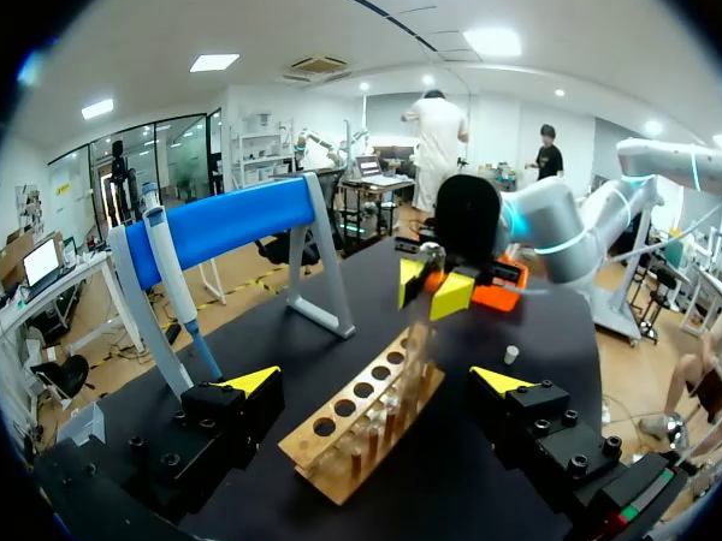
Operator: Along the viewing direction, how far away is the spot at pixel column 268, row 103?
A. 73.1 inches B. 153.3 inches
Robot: B
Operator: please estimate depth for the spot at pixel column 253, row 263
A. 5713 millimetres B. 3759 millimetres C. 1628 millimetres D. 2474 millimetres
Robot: D
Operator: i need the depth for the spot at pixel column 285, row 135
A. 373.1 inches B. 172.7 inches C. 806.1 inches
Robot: B
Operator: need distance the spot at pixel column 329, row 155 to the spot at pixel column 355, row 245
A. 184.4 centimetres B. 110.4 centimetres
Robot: B
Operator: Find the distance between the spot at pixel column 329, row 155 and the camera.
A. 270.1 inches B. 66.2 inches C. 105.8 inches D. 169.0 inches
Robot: C
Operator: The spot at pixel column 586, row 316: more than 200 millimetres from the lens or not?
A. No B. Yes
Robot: B
